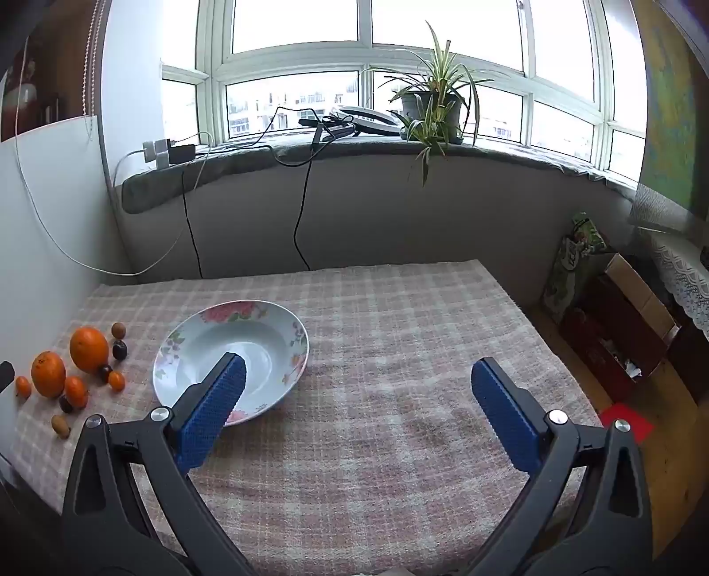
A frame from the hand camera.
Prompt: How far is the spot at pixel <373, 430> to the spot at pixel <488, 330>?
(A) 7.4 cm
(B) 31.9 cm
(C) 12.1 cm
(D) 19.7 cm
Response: D

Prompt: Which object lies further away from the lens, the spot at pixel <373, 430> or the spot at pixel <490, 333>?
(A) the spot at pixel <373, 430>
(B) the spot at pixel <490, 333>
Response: B

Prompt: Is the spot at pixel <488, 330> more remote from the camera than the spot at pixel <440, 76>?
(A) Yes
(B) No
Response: B

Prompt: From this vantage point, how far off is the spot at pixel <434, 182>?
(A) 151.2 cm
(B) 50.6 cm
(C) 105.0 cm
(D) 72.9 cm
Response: B

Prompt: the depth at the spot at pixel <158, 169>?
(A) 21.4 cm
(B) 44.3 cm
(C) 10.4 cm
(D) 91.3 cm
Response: B

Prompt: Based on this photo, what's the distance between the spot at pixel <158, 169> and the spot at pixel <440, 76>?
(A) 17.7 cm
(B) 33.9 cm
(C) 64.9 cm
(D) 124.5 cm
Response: C

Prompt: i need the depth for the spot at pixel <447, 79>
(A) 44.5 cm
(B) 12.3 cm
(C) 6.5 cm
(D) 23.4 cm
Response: A

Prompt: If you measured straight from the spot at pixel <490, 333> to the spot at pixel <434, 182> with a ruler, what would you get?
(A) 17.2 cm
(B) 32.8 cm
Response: B

